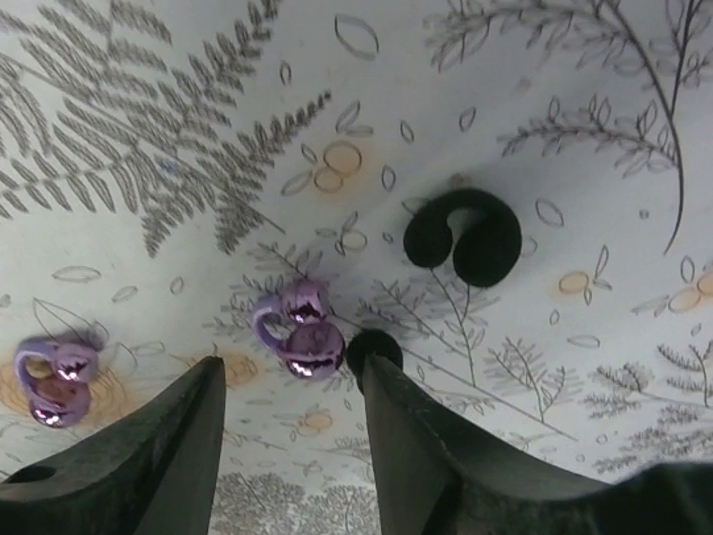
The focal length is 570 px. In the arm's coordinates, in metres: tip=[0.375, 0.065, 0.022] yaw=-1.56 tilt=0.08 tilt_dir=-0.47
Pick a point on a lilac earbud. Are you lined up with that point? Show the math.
Lilac earbud: at (313, 349)
Where the gripper would land: (292, 330)
Gap right in the picture ≈ 0.006 m
Gap up in the picture ≈ -0.006 m
Picture right, in the arm's axes = (cos(yaw), sin(yaw)) = (cos(-1.56), sin(-1.56)) = (0.011, -1.000)
Picture up, in the arm's axes = (-sin(yaw), cos(yaw)) = (1.000, 0.011)
Move = gap right × picture right + gap up × picture up = 0.006 × (0.011, -1.000) + (-0.006) × (1.000, 0.011) = (-0.006, -0.006) m
New position = tip + move = (0.375, 0.065) + (-0.006, -0.006) = (0.369, 0.059) m
Length of the move = √((-0.006)² + (-0.006)²) = 0.008 m
Lined up (within 0.02 m)? 0.008 < 0.02, so yes
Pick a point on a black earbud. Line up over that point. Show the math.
Black earbud: at (486, 249)
Where the gripper would land: (292, 330)
Gap right in the picture ≈ 0.046 m
Gap up in the picture ≈ 0.032 m
Picture right, in the arm's axes = (cos(yaw), sin(yaw)) = (cos(-1.56), sin(-1.56)) = (0.011, -1.000)
Picture up, in the arm's axes = (-sin(yaw), cos(yaw)) = (1.000, 0.011)
Move = gap right × picture right + gap up × picture up = 0.046 × (0.011, -1.000) + 0.032 × (1.000, 0.011) = (0.033, -0.046) m
New position = tip + move = (0.375, 0.065) + (0.033, -0.046) = (0.408, 0.019) m
Length of the move = √(0.033² + (-0.046)²) = 0.057 m
Lined up before the move (within 0.02 m)? 0.057 ≥ 0.02, so no
